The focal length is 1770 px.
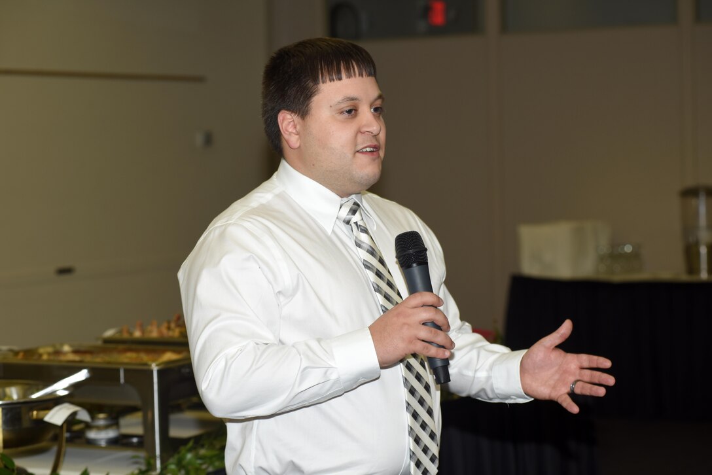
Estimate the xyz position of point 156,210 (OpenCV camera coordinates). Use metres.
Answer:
(-1.51, -0.21, 13.41)

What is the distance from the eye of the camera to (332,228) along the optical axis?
3.49 meters

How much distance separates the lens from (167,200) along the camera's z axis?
13.6 meters

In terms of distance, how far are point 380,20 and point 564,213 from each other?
94.4 inches

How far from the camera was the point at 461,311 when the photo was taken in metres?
15.2

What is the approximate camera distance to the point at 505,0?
14844 mm

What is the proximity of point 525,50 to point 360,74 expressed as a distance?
11.5 metres

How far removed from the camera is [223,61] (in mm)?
14539

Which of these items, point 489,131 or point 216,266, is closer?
point 216,266

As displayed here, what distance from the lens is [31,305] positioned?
11187mm

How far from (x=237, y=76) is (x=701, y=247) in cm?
521

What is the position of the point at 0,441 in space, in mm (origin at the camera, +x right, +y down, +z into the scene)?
(-861, 495, 4289)

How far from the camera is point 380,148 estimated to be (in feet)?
11.3

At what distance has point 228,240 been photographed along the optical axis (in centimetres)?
314

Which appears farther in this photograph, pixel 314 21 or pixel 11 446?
pixel 314 21

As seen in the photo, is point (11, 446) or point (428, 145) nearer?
point (11, 446)

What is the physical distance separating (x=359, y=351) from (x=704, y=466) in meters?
6.19

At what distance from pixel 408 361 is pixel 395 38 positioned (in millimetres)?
12187

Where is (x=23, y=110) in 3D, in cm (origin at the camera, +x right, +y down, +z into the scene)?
(-209, -80, 1109)

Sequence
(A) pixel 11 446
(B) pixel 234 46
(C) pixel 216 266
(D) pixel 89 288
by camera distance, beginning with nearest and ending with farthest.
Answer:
(C) pixel 216 266, (A) pixel 11 446, (D) pixel 89 288, (B) pixel 234 46

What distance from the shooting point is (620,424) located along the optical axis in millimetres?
10570

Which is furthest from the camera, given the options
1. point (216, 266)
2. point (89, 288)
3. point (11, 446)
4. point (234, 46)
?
point (234, 46)

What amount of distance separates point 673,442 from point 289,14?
7228 mm
